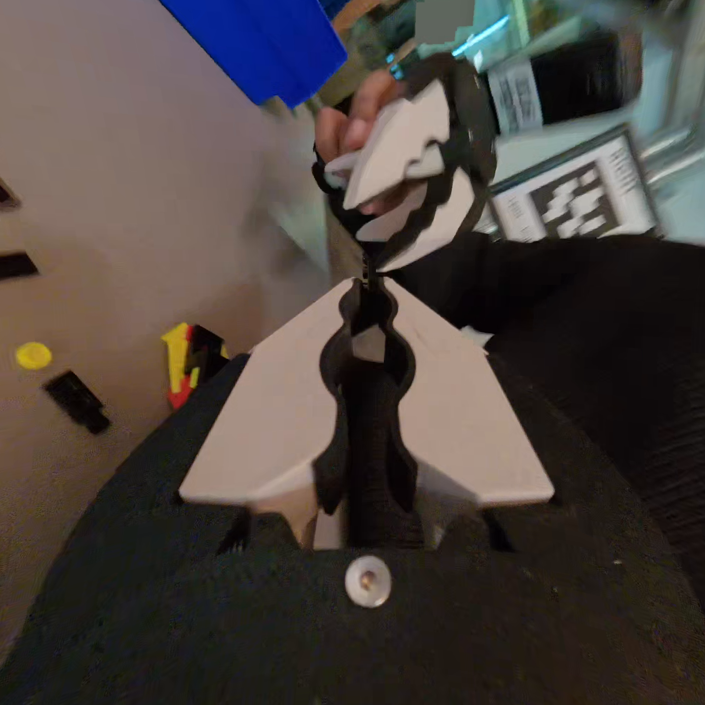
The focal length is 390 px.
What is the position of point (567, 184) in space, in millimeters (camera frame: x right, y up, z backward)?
(459, 358, -762)

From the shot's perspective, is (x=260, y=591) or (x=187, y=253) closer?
(x=260, y=591)

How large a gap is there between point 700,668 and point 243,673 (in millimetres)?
54

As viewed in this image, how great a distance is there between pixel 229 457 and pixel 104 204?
0.503 ft

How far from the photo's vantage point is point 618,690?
0.043 metres

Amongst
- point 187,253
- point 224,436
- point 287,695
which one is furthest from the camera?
point 187,253

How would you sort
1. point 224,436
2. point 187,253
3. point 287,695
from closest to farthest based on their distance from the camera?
point 287,695 < point 224,436 < point 187,253

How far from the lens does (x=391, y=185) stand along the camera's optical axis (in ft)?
0.519

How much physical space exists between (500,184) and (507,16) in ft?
17.843

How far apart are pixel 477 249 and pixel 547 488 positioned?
0.409m

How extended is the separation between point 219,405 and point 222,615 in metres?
0.041

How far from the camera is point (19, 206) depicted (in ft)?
0.453

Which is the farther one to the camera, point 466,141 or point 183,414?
point 466,141

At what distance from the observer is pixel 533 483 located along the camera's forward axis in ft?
0.219

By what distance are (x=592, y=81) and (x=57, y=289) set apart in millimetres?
266

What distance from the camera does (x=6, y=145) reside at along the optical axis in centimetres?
14.1

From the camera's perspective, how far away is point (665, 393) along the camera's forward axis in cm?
24.0

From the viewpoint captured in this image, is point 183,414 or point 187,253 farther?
point 187,253

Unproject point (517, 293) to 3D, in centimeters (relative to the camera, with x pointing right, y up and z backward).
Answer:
(18.1, 6.6, -40.4)

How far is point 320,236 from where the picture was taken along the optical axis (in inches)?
15.36

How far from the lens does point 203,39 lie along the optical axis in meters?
0.301

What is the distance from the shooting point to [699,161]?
238.3 cm

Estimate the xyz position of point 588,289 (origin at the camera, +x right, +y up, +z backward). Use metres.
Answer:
(0.213, 0.058, -0.330)
